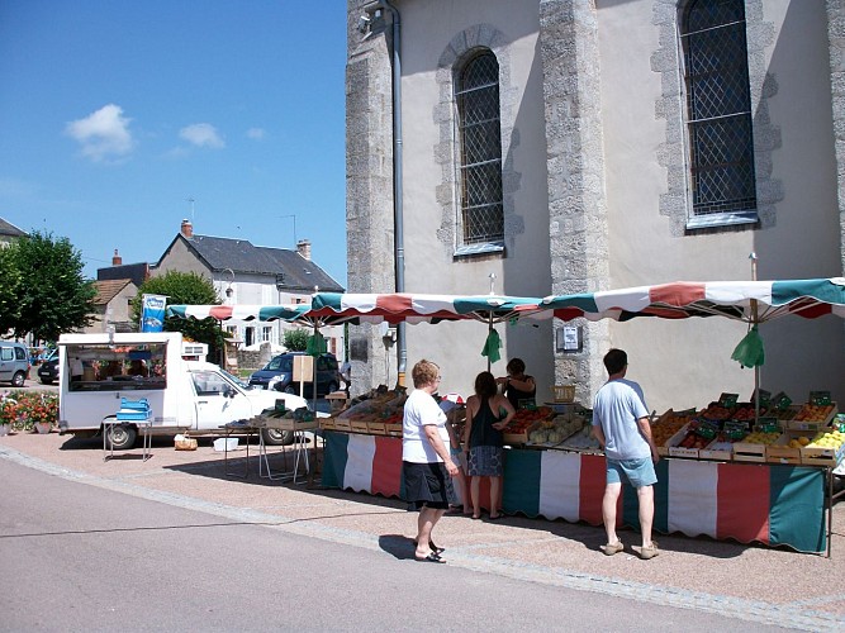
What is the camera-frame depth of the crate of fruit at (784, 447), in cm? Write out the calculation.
Edges: (766, 446), (803, 446)
Actual span parallel to the image plane ≈ 31.9 cm
Span in the image = 803 - 766 = 37 px
Focal length ≈ 840 px
Depth = focal length * actual span / span in the image = 840 * 31.9 / 37 = 724.2 cm
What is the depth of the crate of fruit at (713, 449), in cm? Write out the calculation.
Edges: (699, 450), (732, 450)
Actual span parallel to the image plane ≈ 29.2 cm
Span in the image = 732 - 699 = 33 px
Depth = focal length * actual span / span in the image = 840 * 29.2 / 33 = 743.3 cm
